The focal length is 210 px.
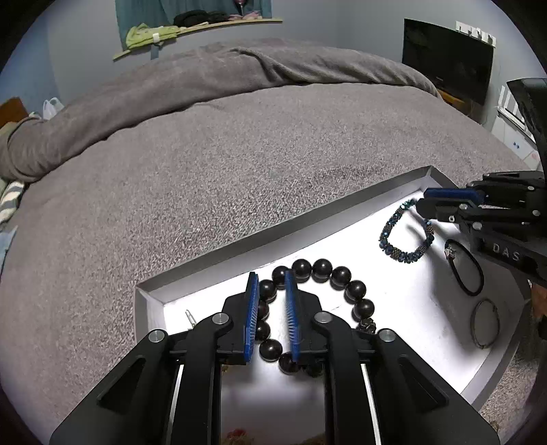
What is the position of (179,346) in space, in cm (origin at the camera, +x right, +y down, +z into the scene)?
(-3.6, 4.6, 6.5)

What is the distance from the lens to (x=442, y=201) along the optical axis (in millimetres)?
123

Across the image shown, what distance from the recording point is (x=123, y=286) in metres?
0.15

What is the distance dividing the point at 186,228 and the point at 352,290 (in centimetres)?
15.6

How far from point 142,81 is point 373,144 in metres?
0.65

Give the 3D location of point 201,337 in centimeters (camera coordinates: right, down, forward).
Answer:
(-2.6, 4.0, 6.5)

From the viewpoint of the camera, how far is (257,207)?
20.0 centimetres

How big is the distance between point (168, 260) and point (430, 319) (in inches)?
8.75

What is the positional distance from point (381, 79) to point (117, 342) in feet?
2.82

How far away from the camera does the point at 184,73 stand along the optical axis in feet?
1.35

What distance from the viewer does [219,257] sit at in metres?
0.14

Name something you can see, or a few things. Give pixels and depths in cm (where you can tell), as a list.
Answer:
- grey bed cover [239, 154]: 26.5 cm
- white tray [239, 253]: 14.3 cm
- black bead bracelet [321, 301]

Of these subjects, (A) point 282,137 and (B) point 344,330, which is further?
(A) point 282,137

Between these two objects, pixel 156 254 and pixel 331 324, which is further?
pixel 156 254

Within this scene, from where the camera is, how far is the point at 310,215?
150mm

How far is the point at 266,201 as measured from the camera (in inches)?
8.03

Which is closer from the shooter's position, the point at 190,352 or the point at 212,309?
the point at 190,352

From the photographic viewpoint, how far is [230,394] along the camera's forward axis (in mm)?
103
